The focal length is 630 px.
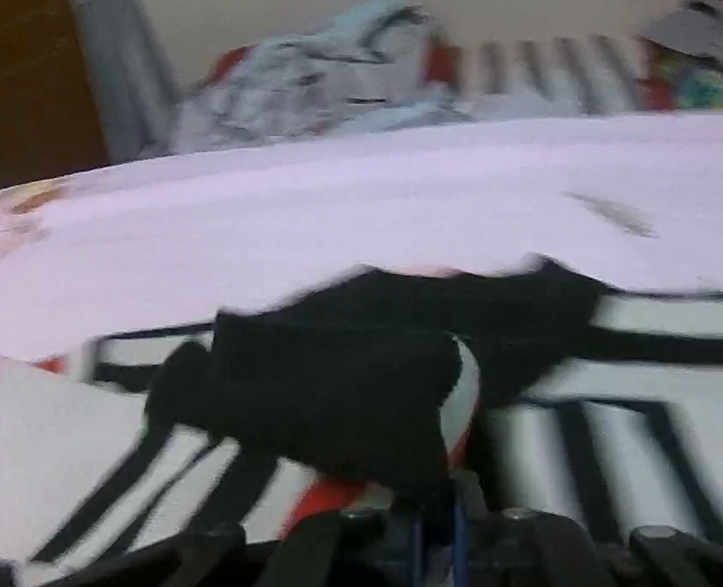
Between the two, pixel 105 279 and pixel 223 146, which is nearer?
pixel 105 279

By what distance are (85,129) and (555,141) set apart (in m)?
1.952

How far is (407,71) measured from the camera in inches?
52.74

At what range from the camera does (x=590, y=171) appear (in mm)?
395

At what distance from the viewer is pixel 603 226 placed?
0.344m

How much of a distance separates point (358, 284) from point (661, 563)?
0.902 feet

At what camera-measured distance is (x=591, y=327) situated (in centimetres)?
27.5

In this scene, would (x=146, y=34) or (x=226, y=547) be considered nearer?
(x=226, y=547)

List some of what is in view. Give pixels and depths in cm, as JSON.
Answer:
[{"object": "sheet", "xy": [367, 200], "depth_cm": 42.6}]

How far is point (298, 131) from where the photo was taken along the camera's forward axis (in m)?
1.249

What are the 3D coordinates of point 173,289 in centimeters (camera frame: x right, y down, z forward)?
(-12.0, -0.4, 39.3)

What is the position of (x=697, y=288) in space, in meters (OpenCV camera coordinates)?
(0.168, -0.004, 0.287)

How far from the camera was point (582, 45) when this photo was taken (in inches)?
60.56

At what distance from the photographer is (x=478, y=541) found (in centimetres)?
9.3

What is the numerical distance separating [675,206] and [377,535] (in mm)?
325

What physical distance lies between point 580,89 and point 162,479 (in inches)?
51.17

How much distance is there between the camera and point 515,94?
4.359 ft

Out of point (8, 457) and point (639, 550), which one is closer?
point (639, 550)
